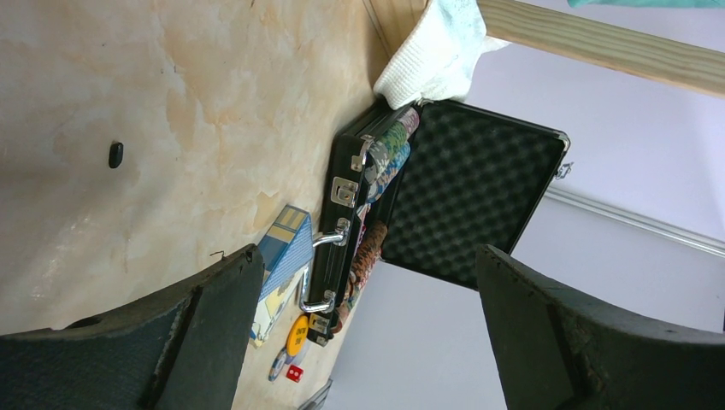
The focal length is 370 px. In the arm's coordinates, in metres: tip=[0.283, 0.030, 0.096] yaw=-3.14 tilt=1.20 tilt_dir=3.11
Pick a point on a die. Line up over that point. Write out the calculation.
Die: pixel (295, 371)
Going straight down, the gripper lands at: (184, 190)
Gap right in the image ~ 0.014 m
Gap up in the image ~ -0.393 m
Image right, in the arm's axes = (cos(yaw), sin(yaw)) = (cos(-3.14), sin(-3.14)) = (-1.000, -0.002)
Image up, in the arm's axes = (-sin(yaw), cos(yaw)) = (0.002, -1.000)
Move = gap right * image right + gap up * image up = 0.014 * (-1.000, -0.002) + (-0.393) * (0.002, -1.000) = (-0.015, 0.393) m
New position = tip + move = (0.283, 0.030) + (-0.015, 0.393) = (0.268, 0.423) m
Distance to move = sqrt((-0.015)**2 + 0.393**2) = 0.393 m
Lined up already (within 0.02 m)? 0.393 >= 0.02, so no
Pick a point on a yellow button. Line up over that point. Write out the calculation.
Yellow button: pixel (297, 333)
Going straight down, the gripper lands at: (184, 190)
Gap right in the image ~ 0.041 m
Gap up in the image ~ -0.313 m
Image right, in the arm's axes = (cos(yaw), sin(yaw)) = (cos(-3.14), sin(-3.14)) = (-1.000, -0.002)
Image up, in the arm's axes = (-sin(yaw), cos(yaw)) = (0.002, -1.000)
Move = gap right * image right + gap up * image up = 0.041 * (-1.000, -0.002) + (-0.313) * (0.002, -1.000) = (-0.042, 0.313) m
New position = tip + move = (0.283, 0.030) + (-0.042, 0.313) = (0.241, 0.343) m
Distance to move = sqrt((-0.042)**2 + 0.313**2) = 0.316 m
Lined up already (within 0.02 m)? 0.316 >= 0.02, so no
